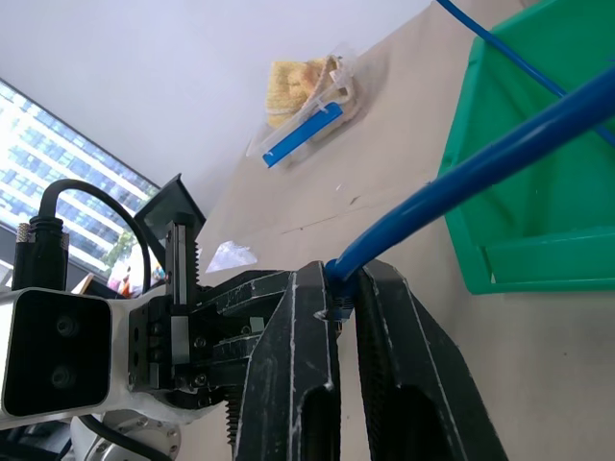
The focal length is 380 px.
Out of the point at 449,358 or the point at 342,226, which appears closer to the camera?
the point at 449,358

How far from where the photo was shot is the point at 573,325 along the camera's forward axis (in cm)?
18.3

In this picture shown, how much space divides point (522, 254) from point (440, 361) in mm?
150

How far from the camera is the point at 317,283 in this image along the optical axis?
0.078 meters

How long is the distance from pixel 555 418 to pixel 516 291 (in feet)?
0.192

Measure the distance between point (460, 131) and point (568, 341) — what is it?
0.117m

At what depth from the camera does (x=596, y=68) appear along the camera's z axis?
22.8 centimetres

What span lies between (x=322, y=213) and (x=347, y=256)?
35.0 cm

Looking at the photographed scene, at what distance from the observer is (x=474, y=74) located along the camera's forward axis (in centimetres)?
21.9

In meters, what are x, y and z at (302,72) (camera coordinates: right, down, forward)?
(-0.002, -0.216, 0.520)

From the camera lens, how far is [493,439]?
5.4cm

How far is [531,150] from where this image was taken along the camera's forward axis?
0.187ft

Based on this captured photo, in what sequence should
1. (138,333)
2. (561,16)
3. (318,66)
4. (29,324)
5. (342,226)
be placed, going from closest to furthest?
(29,324)
(138,333)
(561,16)
(342,226)
(318,66)

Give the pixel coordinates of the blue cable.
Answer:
[461,168]

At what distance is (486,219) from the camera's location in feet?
0.650

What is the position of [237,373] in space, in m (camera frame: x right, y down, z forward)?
(-0.026, 0.057, 0.149)

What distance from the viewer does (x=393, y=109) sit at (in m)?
0.457

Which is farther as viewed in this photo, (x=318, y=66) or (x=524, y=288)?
(x=318, y=66)
